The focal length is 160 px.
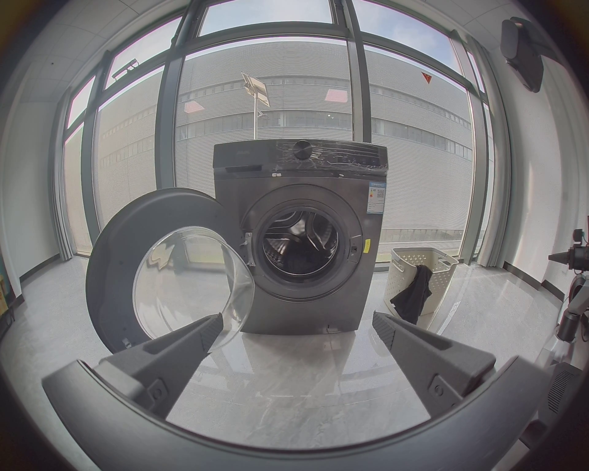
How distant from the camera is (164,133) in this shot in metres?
0.889

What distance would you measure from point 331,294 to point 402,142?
4.169 ft

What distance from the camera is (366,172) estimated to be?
1.552ft

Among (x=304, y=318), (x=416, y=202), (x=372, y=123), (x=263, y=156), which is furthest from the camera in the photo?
(x=416, y=202)

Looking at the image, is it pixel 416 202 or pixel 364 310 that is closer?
pixel 364 310

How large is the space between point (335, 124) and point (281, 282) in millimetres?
1098

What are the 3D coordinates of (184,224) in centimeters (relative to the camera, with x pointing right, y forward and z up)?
(-23.4, 30.2, 2.3)

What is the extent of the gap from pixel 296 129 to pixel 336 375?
1.400 metres

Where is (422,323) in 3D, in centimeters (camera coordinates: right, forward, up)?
(73.1, 68.0, -50.6)

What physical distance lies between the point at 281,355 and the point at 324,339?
0.719 feet

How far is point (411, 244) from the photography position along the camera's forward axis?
1.268 m

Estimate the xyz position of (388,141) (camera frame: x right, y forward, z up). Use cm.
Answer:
(72.6, 100.9, 72.2)

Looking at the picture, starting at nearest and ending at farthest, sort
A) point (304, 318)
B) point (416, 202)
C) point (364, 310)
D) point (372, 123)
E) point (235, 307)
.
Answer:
point (235, 307) < point (304, 318) < point (364, 310) < point (372, 123) < point (416, 202)

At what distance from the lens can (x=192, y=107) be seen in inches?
36.17

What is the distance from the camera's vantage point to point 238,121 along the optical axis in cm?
97.9

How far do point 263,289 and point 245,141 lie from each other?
54.6 cm

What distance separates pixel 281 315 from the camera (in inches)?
25.75

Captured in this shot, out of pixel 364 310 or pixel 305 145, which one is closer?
pixel 305 145

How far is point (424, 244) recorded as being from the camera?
1276 millimetres

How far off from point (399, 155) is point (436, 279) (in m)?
0.954

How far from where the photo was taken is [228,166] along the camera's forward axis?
46.0cm

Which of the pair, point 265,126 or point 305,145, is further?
point 265,126

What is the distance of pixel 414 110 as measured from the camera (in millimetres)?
907
